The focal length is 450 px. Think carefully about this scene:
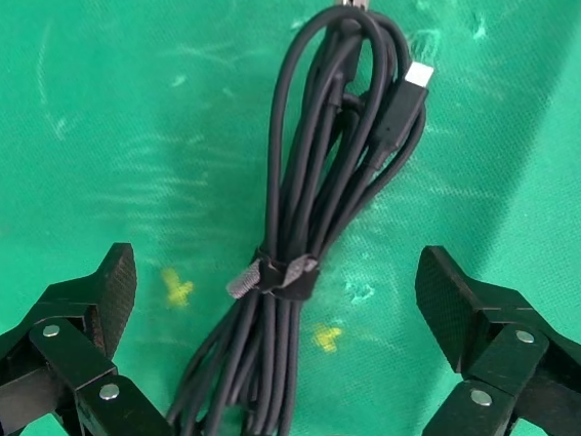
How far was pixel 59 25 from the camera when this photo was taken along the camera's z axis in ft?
0.526

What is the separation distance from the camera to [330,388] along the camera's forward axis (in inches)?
7.31

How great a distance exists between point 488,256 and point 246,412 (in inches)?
4.57

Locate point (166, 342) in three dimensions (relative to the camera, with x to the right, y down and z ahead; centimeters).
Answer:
(-5.2, 5.1, 18.0)

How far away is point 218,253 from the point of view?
176 mm

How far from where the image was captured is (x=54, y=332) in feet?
0.319

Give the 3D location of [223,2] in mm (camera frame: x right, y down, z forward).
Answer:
(-25, -78, 163)

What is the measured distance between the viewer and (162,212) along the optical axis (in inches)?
6.77

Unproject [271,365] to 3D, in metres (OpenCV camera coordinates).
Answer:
(-0.008, 0.055, 0.165)

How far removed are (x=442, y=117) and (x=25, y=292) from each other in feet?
0.586

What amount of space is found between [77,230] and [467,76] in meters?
0.160

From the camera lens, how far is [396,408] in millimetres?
188

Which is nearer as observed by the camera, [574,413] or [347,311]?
[574,413]

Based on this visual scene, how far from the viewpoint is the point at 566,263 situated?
0.182 meters

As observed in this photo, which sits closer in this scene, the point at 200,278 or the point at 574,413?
the point at 574,413

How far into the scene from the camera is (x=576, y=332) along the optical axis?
0.186m

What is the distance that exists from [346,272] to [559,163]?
89 mm

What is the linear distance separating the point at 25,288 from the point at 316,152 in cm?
13.0

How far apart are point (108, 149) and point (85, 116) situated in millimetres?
15

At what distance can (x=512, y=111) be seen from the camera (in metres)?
0.172
